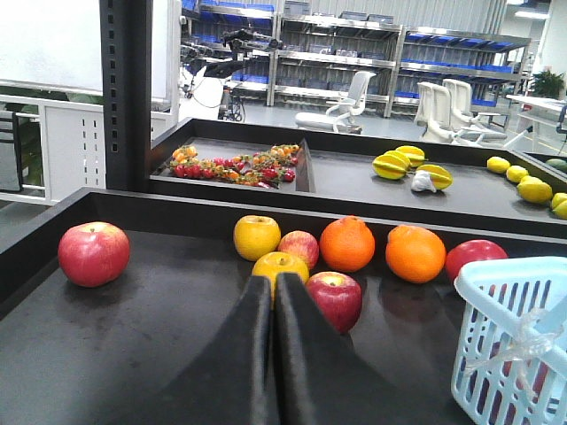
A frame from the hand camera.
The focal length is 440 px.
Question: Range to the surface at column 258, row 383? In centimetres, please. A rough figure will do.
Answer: About 7 centimetres from the camera.

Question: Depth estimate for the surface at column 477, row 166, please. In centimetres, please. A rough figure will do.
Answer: Estimated at 156 centimetres.

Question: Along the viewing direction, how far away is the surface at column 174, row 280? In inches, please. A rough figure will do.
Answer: Roughly 27 inches.

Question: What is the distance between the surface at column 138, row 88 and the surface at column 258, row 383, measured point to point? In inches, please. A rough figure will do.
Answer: 32 inches

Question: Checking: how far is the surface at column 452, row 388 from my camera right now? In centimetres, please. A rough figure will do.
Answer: 49 centimetres.

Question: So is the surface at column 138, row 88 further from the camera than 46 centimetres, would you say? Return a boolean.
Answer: true

